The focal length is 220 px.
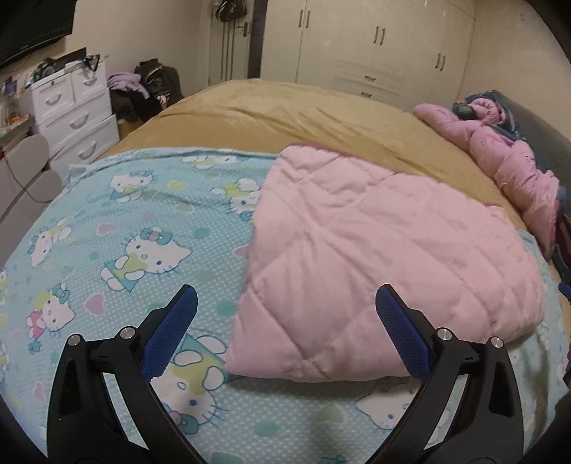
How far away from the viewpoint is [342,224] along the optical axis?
19.0 centimetres

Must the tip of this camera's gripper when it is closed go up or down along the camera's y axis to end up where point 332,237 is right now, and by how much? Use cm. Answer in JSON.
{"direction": "up", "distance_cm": 2.7}

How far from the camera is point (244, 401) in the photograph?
148mm

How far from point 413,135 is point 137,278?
3.601 ft

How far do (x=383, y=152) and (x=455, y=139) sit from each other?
898 mm

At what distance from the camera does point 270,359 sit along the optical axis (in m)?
0.136

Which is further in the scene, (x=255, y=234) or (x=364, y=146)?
(x=364, y=146)

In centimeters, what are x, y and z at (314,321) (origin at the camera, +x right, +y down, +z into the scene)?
(2.0, 6.3, 13.6)

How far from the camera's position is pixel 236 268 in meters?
0.254

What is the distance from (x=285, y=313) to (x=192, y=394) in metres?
0.124

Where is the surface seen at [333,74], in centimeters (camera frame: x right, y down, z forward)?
(52.3, -164.2, 189.1)

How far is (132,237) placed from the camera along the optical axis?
0.836 feet

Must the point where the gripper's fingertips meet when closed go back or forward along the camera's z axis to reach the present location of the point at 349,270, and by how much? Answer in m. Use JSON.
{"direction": "forward", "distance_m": 0.024}

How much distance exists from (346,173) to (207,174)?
0.247 m

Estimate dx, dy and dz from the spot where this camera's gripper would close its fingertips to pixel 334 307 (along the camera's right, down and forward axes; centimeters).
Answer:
(3.3, 1.9, 0.6)

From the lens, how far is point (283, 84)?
1208 mm

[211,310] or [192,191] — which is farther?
[192,191]

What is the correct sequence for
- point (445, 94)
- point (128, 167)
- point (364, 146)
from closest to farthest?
point (128, 167) < point (364, 146) < point (445, 94)

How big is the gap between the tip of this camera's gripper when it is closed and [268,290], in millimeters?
26

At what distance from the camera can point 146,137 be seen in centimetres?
47.7

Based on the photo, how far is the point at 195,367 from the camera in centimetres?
16.3

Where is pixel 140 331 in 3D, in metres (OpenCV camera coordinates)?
(-0.054, 0.039, 0.062)

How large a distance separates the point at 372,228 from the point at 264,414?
7.81 inches

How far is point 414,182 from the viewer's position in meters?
0.268

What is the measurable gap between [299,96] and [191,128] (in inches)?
26.91

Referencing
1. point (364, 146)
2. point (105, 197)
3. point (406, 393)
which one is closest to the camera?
point (406, 393)
